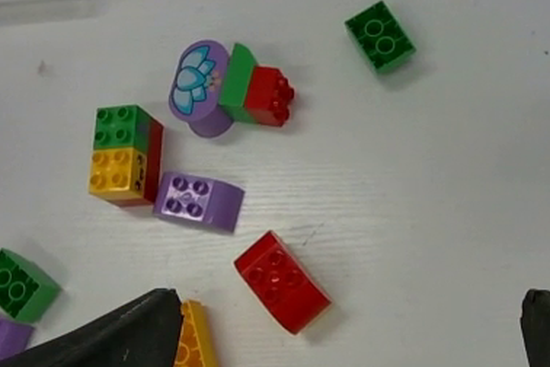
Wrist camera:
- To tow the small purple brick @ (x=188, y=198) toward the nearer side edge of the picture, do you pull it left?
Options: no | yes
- yes
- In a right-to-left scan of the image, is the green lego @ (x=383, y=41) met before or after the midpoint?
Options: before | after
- before
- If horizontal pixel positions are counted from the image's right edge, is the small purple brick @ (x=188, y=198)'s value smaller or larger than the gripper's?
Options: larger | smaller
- larger
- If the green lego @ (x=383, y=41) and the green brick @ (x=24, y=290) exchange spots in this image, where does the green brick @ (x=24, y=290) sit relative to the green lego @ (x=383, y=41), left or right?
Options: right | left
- right
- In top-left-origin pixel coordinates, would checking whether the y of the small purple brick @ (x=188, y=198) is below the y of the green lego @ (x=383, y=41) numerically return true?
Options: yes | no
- no
